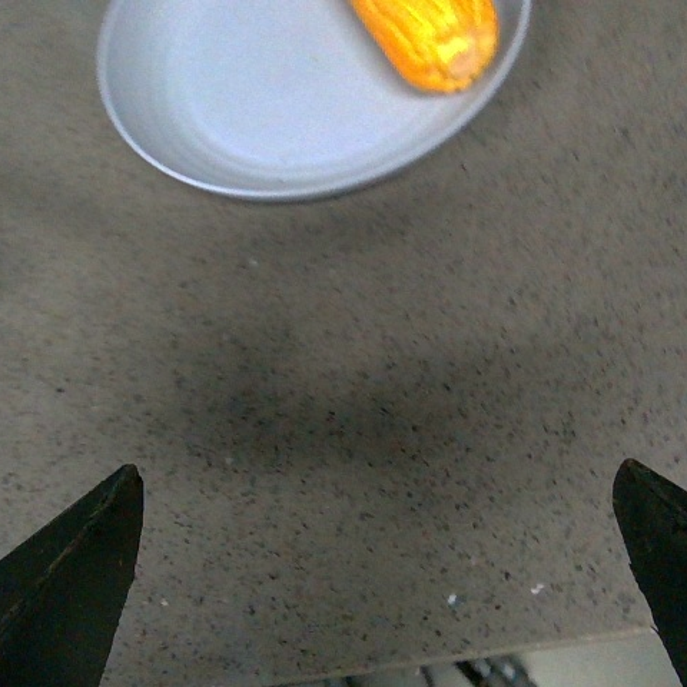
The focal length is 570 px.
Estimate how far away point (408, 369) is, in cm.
24.6
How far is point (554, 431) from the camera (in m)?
0.23
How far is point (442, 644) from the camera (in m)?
0.21
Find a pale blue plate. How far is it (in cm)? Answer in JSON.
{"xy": [286, 99], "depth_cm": 30.0}
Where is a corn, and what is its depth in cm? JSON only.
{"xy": [430, 32], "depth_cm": 24.8}
